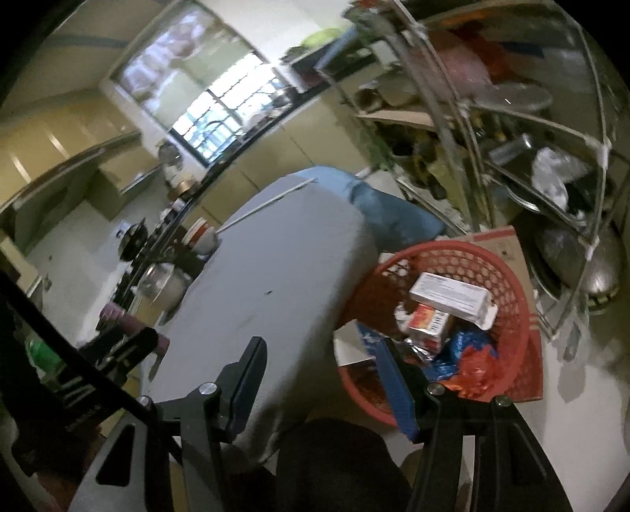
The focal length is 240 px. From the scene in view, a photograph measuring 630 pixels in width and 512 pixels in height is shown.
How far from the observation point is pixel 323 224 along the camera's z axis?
0.401m

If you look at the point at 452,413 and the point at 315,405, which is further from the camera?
the point at 315,405

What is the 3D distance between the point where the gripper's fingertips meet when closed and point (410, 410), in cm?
6.6

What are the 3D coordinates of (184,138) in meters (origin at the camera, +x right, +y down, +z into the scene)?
(-1.347, -1.394, 1.860)

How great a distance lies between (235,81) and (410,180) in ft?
6.470

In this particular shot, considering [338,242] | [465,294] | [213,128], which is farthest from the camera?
[213,128]

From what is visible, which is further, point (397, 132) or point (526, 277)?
point (397, 132)

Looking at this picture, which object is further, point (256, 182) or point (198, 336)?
point (256, 182)

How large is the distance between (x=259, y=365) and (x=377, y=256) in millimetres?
287

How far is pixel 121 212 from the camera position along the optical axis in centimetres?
149.9

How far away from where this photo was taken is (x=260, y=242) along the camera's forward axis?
545 mm

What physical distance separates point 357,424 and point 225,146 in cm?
251.4

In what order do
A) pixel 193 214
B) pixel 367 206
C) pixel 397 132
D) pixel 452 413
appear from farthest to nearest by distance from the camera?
1. pixel 193 214
2. pixel 397 132
3. pixel 367 206
4. pixel 452 413

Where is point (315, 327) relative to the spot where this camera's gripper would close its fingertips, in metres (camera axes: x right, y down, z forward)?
(-0.005, 0.022, 0.154)

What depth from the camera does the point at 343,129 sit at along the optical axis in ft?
4.741

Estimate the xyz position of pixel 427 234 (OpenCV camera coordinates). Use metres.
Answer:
(0.242, -0.098, 0.499)

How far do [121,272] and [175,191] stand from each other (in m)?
0.928

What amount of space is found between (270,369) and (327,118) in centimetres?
162.6

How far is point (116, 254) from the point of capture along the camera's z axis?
4.374ft

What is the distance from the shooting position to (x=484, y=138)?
544 millimetres

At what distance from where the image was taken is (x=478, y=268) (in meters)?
0.267

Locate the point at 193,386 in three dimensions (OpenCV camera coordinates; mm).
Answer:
(-231, 201, 372)

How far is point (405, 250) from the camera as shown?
333 mm

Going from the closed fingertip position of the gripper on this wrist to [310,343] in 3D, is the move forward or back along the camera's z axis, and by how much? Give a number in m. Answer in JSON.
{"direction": "forward", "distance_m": 0.147}

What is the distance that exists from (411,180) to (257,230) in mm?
742

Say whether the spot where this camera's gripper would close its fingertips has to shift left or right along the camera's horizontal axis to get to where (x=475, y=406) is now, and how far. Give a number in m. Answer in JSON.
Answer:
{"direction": "right", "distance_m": 0.058}

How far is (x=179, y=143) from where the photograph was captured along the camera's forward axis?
1.802 meters
